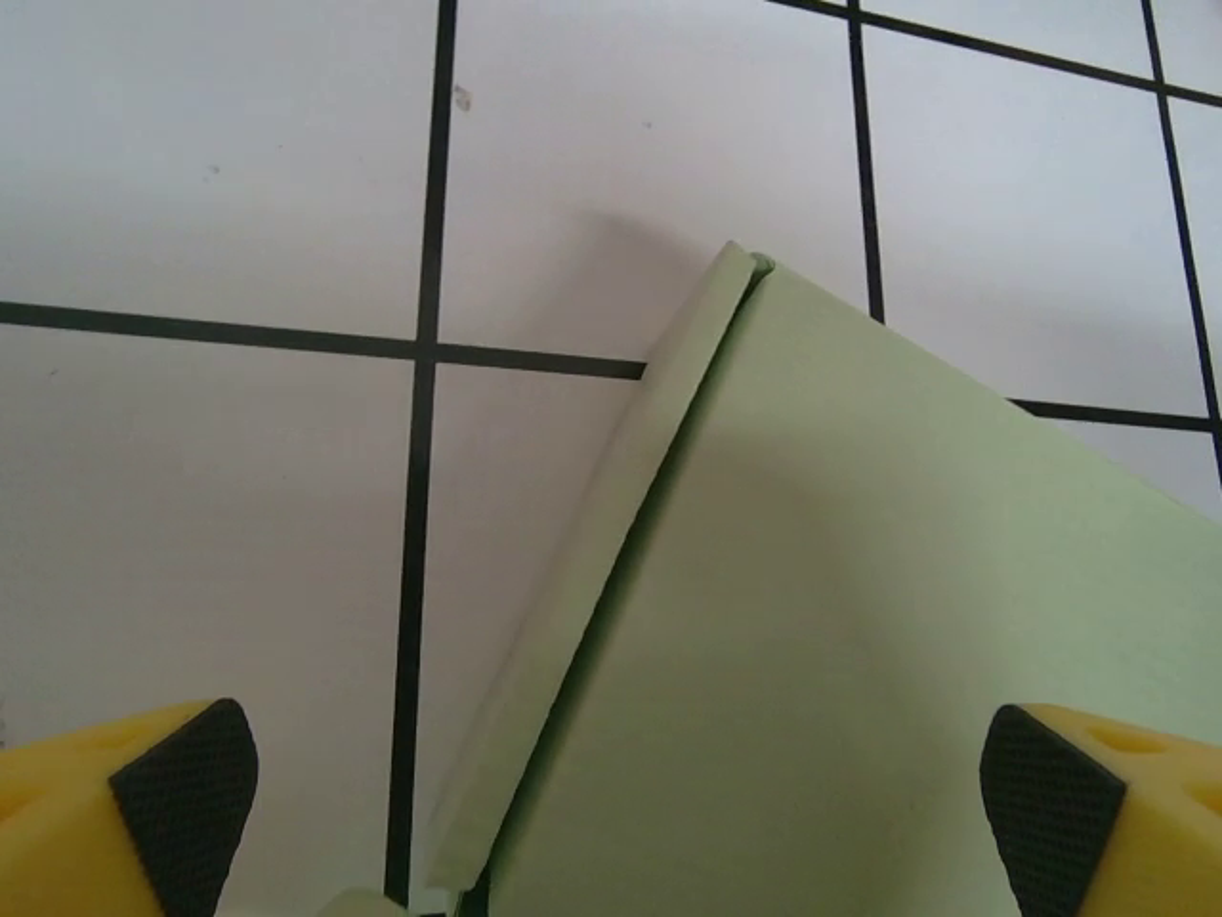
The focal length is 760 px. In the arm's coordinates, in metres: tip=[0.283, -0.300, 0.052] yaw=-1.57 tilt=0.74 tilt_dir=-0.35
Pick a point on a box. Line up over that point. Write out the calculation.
Box: pixel (879, 631)
Going straight down, the gripper lands at: (607, 733)
Error right in the picture ≈ 0.042 m
Error up in the picture ≈ 0.013 m
Picture right, in the arm's axes = (cos(yaw), sin(yaw)) = (cos(-1.57), sin(-1.57)) = (0.001, -1.000)
Picture up, in the arm's axes = (-sin(yaw), cos(yaw)) = (1.000, 0.001)
Move = error right × picture right + error up × picture up = 0.042 × (0.001, -1.000) + 0.013 × (1.000, 0.001) = (0.013, -0.042) m
Goal = tip + move = (0.283, -0.300) + (0.013, -0.042) = (0.296, -0.342) m
Length of the move = √(0.013² + (-0.042)²) = 0.044 m
Lined up before the move (within 0.02 m)? 0.044 ≥ 0.02, so no
